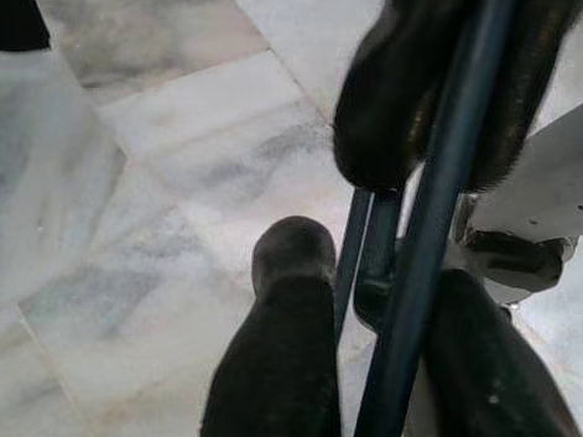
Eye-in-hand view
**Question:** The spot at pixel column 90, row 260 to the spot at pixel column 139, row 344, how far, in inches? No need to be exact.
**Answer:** 6 in

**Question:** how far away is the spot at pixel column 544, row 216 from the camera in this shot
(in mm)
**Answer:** Somewhere near 306 mm.

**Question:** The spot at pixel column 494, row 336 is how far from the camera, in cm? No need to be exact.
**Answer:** 6 cm.

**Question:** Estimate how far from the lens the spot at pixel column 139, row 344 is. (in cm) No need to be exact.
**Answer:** 73 cm.

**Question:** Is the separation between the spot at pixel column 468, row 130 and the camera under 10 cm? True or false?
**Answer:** True

